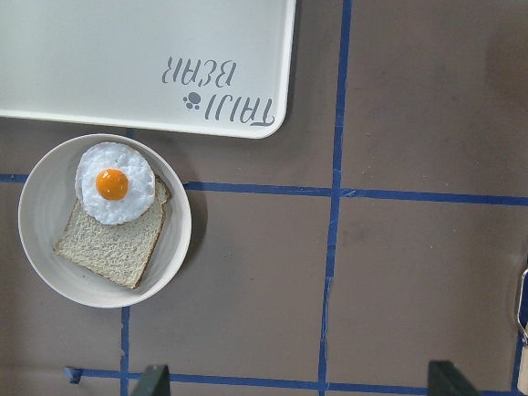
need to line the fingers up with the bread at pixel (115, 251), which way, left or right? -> Left.
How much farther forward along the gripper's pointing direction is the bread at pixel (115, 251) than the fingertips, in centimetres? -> About 33.1cm.
